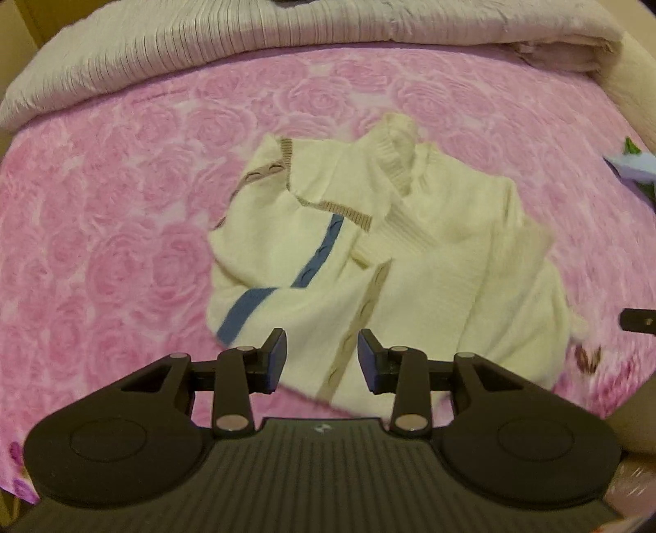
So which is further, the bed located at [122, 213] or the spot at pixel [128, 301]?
the bed located at [122, 213]

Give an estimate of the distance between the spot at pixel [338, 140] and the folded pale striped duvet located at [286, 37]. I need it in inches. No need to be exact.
13 inches

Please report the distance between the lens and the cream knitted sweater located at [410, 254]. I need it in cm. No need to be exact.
32 centimetres

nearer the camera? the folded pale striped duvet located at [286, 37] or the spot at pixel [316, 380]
the spot at pixel [316, 380]

